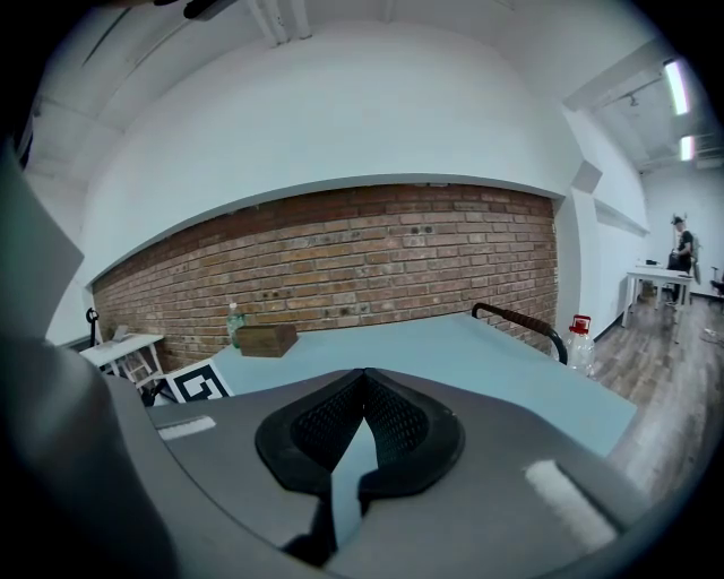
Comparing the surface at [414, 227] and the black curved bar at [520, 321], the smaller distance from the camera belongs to the black curved bar at [520, 321].
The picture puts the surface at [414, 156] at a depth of 596 millimetres.
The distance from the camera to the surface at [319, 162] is 596 millimetres.
